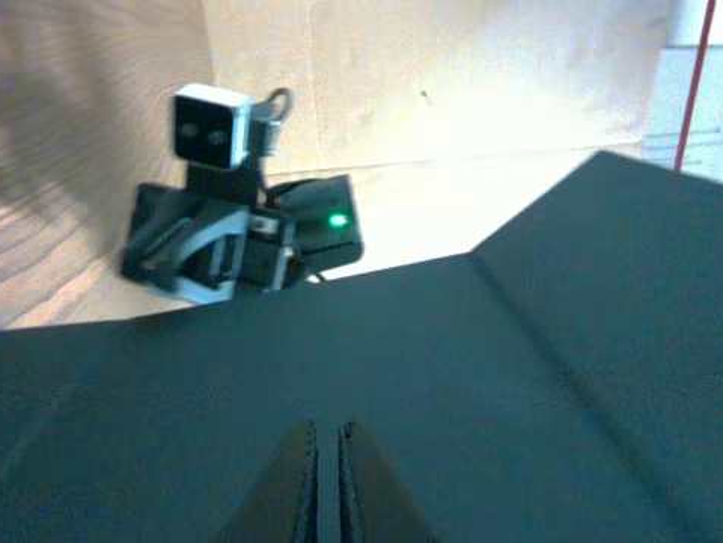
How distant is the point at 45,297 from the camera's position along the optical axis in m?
0.315

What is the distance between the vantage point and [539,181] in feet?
3.175

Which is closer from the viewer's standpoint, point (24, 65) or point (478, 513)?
point (478, 513)

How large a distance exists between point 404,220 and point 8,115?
2.471ft

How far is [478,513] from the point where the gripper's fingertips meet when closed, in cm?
4.8

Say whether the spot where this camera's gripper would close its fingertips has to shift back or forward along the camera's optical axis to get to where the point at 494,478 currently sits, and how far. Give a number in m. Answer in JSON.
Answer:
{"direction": "forward", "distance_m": 0.032}

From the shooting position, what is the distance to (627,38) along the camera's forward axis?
0.875m

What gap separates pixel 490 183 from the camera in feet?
3.155

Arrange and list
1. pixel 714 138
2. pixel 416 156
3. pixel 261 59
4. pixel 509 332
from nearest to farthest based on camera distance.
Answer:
pixel 509 332 < pixel 261 59 < pixel 416 156 < pixel 714 138

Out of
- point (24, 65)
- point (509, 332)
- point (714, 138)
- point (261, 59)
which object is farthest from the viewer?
point (714, 138)

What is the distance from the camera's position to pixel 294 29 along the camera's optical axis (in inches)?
32.79

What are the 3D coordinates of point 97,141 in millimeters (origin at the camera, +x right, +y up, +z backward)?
(-226, 111, -403)

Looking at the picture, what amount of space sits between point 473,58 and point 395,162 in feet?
0.732

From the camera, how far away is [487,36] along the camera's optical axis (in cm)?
85.6

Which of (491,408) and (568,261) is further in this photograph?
(568,261)

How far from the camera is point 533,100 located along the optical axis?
90.6 centimetres

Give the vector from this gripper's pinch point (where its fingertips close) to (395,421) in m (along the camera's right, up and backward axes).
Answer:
(0.017, -0.013, -0.057)

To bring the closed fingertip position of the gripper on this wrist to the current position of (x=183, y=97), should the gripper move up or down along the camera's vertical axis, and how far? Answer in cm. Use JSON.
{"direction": "up", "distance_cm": 13.4}

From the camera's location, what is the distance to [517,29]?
2.803 ft

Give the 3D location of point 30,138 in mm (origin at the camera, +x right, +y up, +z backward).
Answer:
(-220, 89, -310)

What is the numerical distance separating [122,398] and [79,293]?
0.689 ft

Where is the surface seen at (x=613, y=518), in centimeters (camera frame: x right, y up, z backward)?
(5.7, -5.6, -11.4)

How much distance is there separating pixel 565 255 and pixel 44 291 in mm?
315

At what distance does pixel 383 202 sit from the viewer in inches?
37.87

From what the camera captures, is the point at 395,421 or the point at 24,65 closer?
the point at 395,421

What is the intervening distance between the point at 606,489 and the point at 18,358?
248mm

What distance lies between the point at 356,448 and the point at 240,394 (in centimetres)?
11.6
